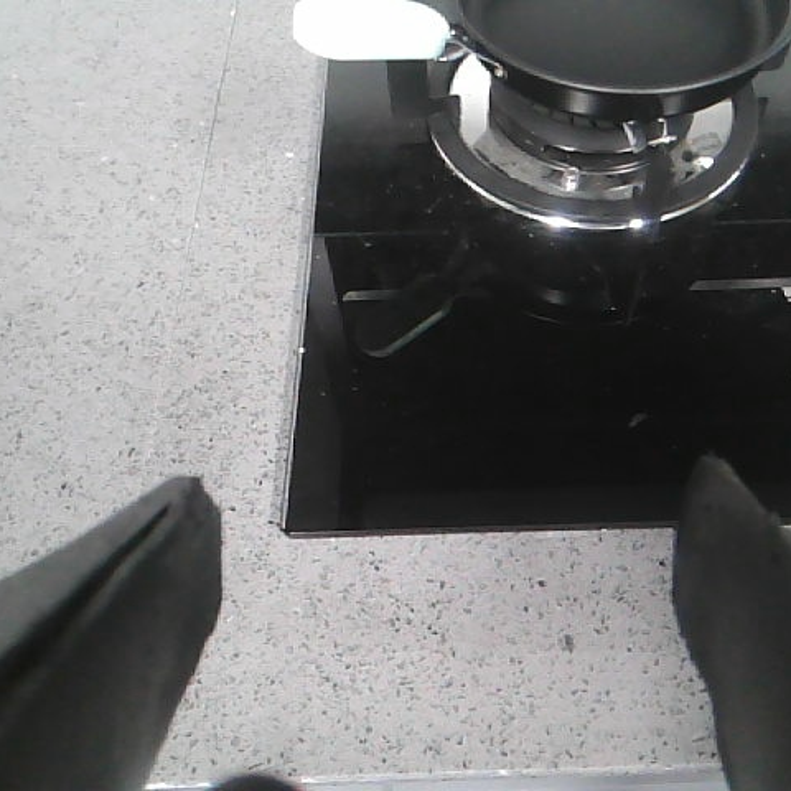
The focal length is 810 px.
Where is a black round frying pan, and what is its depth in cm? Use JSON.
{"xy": [602, 58], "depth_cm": 36.0}
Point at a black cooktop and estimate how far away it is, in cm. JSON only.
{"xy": [513, 371], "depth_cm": 36.2}
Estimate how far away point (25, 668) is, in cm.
6.8
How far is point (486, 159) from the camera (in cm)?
41.6
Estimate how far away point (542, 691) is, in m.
0.290
